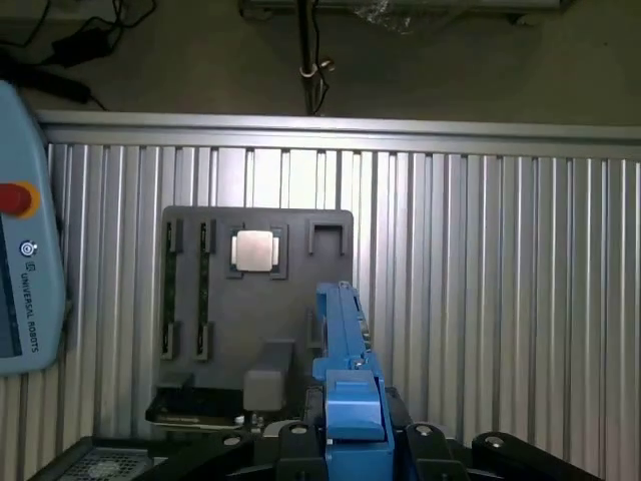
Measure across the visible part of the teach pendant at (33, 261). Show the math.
Actual size ≈ 25.6 cm
Edges: (33, 117), (33, 371)
Size in pixels = 371 − 117 = 254 px
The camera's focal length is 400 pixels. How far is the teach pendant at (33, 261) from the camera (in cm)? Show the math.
Distance = focal length × actual size / size in pixels = 400 × 25.6 / 254 = 40.3 cm
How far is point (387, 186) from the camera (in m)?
0.44
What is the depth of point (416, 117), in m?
1.25
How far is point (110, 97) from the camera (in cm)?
125.7
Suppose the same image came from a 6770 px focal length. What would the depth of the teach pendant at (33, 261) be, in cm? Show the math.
Distance = focal length × actual size / size in pixels = 6770 × 25.6 / 254 = 682.3 cm
